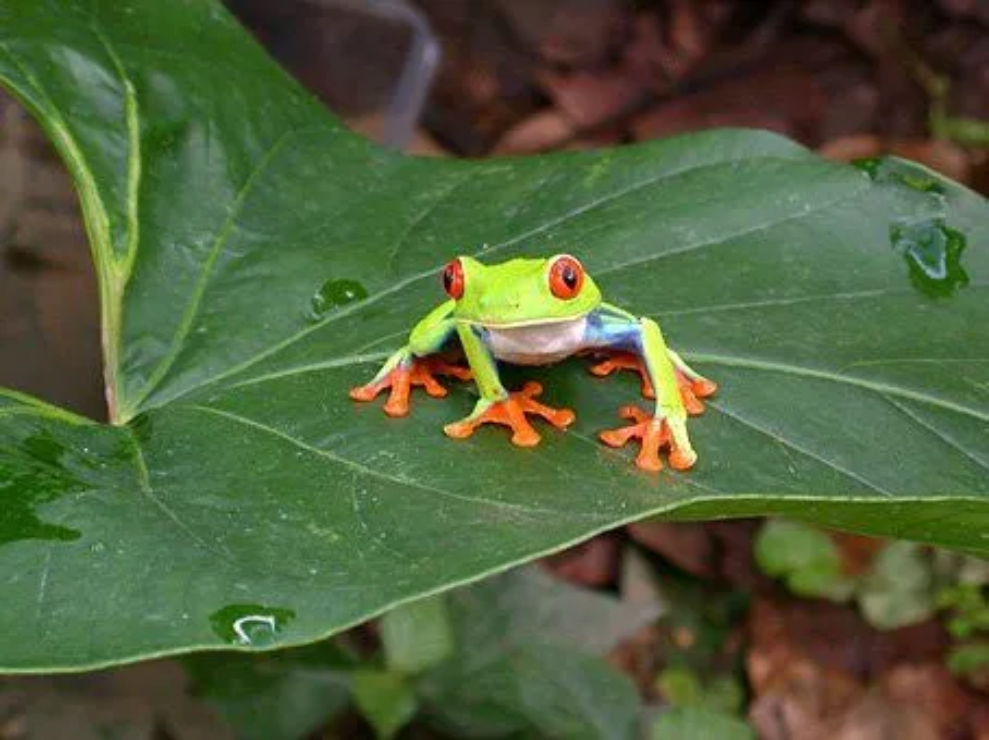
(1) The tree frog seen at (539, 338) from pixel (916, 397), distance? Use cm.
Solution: 5.0
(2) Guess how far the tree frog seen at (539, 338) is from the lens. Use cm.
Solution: 31.2
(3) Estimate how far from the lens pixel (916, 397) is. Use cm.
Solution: 31.5
